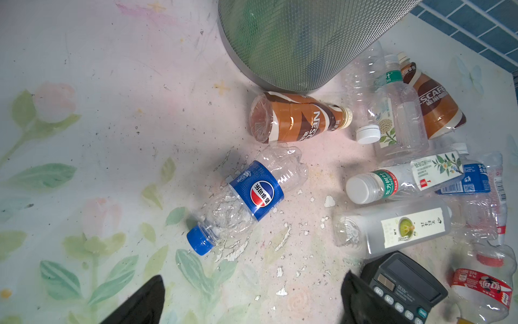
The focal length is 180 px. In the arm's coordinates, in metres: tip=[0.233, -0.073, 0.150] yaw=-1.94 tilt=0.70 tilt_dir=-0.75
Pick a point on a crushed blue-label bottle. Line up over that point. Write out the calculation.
Crushed blue-label bottle: pixel (256, 193)
Going straight down, the gripper lands at: (215, 240)
Error right in the image ≈ 0.035 m
Error up in the image ≈ 0.052 m
Image right, in the arm's axes = (cos(yaw), sin(yaw)) = (cos(-1.94), sin(-1.94)) = (-0.361, -0.933)
Image up, in the arm's axes = (-sin(yaw), cos(yaw)) = (0.933, -0.361)
Move = error right · image right + error up · image up = 0.035 · (-0.361, -0.933) + 0.052 · (0.933, -0.361) = (0.036, -0.051) m
Target = tip + move = (0.233, -0.073) + (0.036, -0.051) = (0.269, -0.124) m
Length of the move = √(0.036² + (-0.051)²) = 0.062 m
Lined up before the move (within 0.02 m)? 0.062 ≥ 0.02, so no
